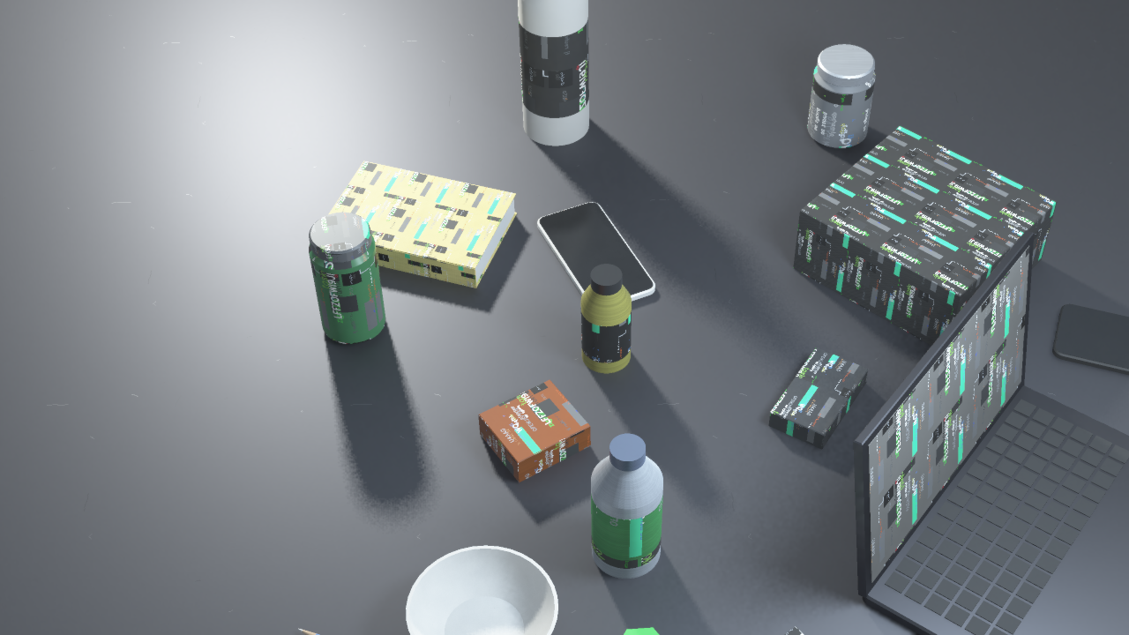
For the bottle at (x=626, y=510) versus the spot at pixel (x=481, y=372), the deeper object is the spot at pixel (x=481, y=372).
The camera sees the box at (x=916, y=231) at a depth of 5 feet.
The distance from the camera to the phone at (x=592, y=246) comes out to 5 feet.
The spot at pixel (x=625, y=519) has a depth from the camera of 4 feet.
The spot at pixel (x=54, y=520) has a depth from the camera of 5 feet.
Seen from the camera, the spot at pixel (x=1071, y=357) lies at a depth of 5 feet.
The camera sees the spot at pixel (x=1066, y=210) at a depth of 6 feet.
